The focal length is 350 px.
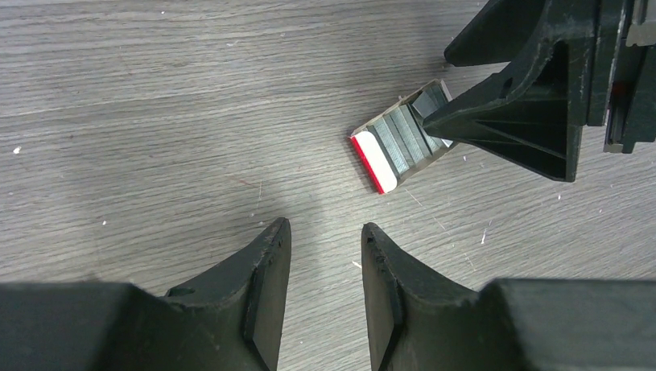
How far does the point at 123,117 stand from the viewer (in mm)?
161

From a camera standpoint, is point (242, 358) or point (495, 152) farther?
point (495, 152)

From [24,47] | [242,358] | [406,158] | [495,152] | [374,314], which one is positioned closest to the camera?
[242,358]

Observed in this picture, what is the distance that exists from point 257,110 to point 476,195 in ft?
0.506

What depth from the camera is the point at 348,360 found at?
20.5 centimetres

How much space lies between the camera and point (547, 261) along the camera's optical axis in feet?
0.851

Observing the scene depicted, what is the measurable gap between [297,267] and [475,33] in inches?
6.40

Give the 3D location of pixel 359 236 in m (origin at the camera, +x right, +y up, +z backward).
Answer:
(0.018, -0.030, -0.205)

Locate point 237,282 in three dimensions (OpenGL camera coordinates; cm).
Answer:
(-2.1, -2.3, -8.1)

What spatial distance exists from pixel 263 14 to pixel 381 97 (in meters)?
0.080

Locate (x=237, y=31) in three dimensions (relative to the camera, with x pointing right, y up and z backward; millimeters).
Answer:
(-46, 79, -178)

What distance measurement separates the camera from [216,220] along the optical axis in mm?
177

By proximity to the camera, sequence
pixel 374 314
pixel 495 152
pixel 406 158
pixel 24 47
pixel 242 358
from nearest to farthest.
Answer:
1. pixel 242 358
2. pixel 374 314
3. pixel 24 47
4. pixel 495 152
5. pixel 406 158

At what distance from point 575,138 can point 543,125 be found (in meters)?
0.020

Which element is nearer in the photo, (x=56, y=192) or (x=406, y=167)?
(x=56, y=192)

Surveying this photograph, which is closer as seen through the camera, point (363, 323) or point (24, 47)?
point (24, 47)

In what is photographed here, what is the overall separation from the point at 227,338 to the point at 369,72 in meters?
0.177

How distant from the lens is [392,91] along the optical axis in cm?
20.9

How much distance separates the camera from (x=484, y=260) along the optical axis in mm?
238

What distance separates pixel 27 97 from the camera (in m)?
0.149

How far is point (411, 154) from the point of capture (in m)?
0.207

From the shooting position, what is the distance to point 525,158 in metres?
0.175

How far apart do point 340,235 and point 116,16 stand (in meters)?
0.155
